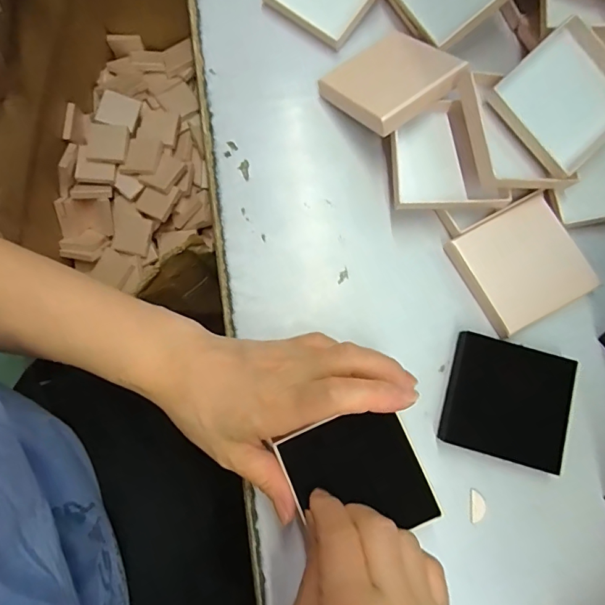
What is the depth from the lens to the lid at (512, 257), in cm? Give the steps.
Edge pixels: (472, 295), (570, 236)
Physical span across the view ≈ 7.8 cm
Span in the image = √((570 - 472)² + (295 - 236)²) = 114 px
Focal length ≈ 450 px
Distance = focal length · physical span / span in the image = 450 · 7.8 / 114 = 30.8 cm
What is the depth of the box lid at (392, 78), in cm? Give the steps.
Edge pixels: (318, 90), (467, 63)
Physical span across the view ≈ 10.8 cm
Span in the image = √((467 - 318)² + (90 - 63)²) = 151 px
Distance = focal length · physical span / span in the image = 450 · 10.8 / 151 = 32.2 cm
